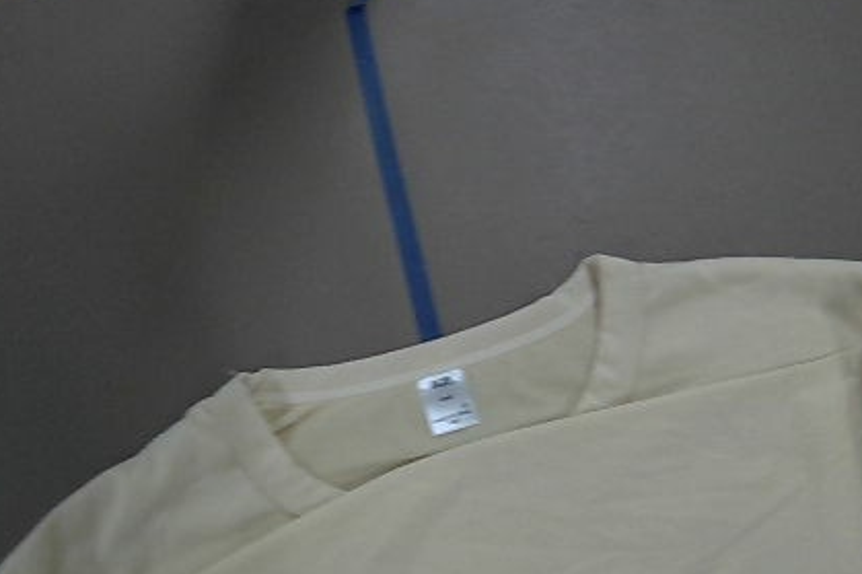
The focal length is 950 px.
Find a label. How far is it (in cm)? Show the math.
Location: (445, 396)
Opposite edges: (440, 375), (455, 430)
Size in the image = sqrt((455 - 440)^2 + (430 - 375)^2) = 57 px
Actual size ≈ 2.5 cm
Distance from the camera = focal length * actual size / size in the image = 950 * 2.5 / 57 = 41.7 cm
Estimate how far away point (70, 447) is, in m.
0.423
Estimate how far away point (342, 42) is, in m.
0.464
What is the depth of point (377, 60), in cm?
46.0
